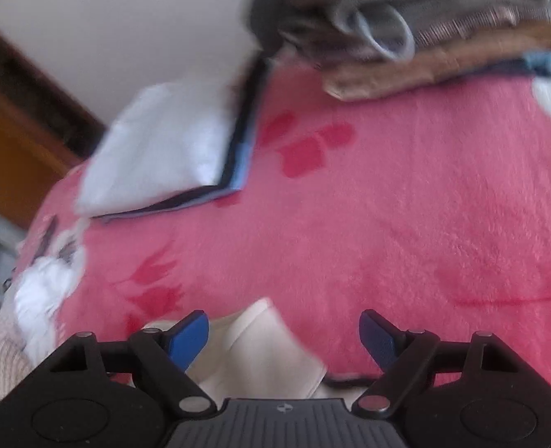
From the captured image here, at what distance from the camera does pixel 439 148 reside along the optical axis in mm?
193

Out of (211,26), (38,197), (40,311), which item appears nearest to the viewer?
(40,311)

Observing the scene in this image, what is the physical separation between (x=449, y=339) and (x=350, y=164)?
14.7cm

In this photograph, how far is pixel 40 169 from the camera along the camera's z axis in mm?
1764

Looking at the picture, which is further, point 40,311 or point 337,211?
point 40,311

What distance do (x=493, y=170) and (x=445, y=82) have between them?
10.4cm

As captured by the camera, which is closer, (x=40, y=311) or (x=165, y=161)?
(x=165, y=161)

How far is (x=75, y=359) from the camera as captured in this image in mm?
70

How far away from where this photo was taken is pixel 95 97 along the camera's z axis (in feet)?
4.721

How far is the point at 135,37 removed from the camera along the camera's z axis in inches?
42.95

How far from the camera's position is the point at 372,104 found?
250 mm

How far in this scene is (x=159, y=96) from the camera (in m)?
0.424

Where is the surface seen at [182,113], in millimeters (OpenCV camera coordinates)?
(-107, -128, 327)

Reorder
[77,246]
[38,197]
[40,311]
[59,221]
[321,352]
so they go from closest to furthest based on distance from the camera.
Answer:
[321,352] < [40,311] < [77,246] < [59,221] < [38,197]

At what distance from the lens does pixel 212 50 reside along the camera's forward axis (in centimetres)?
115.0

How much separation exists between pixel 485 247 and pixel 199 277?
0.733ft

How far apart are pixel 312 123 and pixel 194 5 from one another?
108.7cm

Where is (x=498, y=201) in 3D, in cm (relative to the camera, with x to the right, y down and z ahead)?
(13.5, -1.6, 15.1)

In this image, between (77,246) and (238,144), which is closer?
(238,144)

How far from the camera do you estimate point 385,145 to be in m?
0.221

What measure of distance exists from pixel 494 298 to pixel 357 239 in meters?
0.096

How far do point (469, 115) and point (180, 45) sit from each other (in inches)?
51.16

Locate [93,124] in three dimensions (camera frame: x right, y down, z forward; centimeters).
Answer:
(-115.7, -64.7, 163.6)
